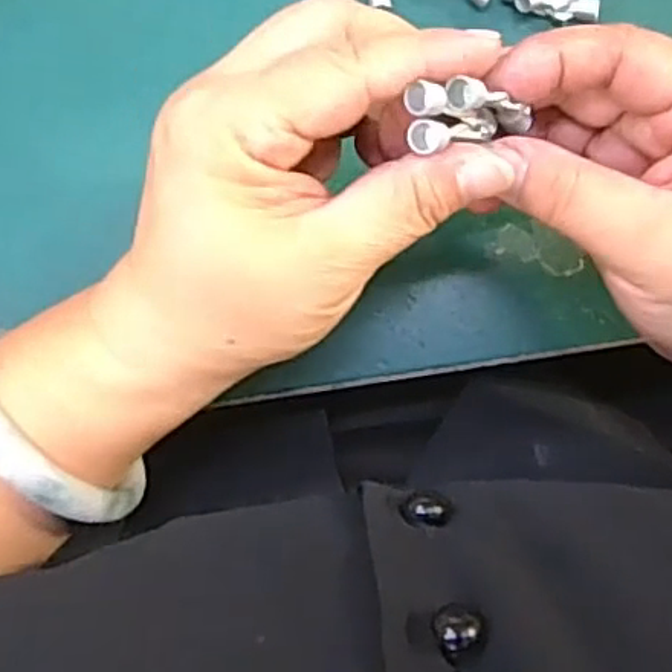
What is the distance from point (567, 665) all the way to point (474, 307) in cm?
14.9

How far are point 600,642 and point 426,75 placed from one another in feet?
0.443

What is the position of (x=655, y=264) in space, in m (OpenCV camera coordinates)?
(0.083, -0.018, 0.210)

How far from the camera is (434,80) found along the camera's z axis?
206mm

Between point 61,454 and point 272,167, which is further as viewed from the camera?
point 61,454

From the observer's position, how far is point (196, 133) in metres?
0.202

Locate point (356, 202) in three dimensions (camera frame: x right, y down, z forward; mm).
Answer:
(5, -34, 215)

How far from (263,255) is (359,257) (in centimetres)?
2.4

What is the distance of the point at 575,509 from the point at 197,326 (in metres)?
0.107

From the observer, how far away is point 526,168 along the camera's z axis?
22.1 centimetres

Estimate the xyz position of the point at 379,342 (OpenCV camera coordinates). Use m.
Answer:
(0.016, 0.002, 0.304)

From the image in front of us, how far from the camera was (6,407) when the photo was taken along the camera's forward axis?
0.235 m

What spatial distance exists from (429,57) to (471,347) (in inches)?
5.00

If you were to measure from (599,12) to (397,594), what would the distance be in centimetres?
22.4

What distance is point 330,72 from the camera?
0.652 feet

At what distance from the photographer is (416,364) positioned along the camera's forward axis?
0.304 metres

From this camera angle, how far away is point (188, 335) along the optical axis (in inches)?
8.78

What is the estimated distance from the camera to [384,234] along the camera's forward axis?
0.709ft

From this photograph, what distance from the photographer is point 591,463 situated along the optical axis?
11.87 inches
